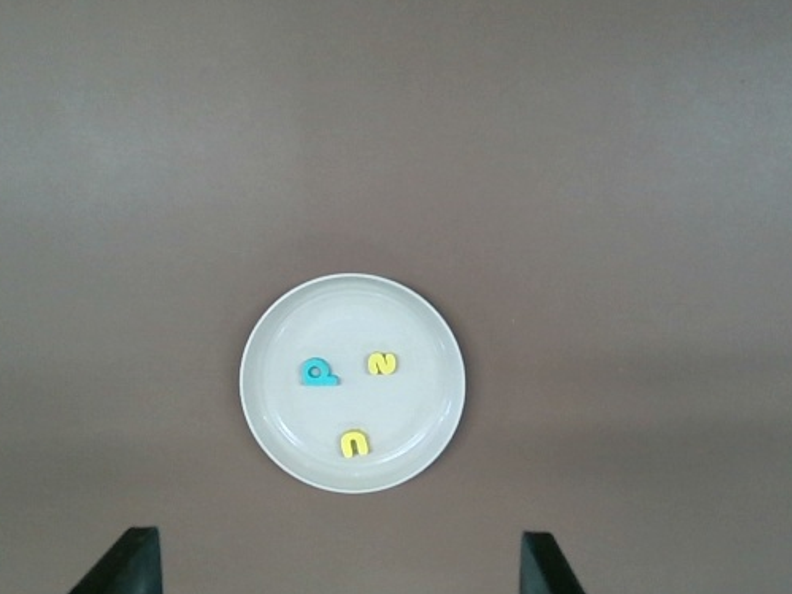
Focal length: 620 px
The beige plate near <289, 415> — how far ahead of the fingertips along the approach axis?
15.5 inches ahead.

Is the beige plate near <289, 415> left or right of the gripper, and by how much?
Looks like 2.9 inches to the left.

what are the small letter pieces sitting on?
a round plate

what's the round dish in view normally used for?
It's normally used for serving or holding food.

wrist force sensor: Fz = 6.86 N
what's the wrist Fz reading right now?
6.86 N

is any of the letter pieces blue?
Yes, one of them is blue.

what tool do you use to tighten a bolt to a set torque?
a torque wrench

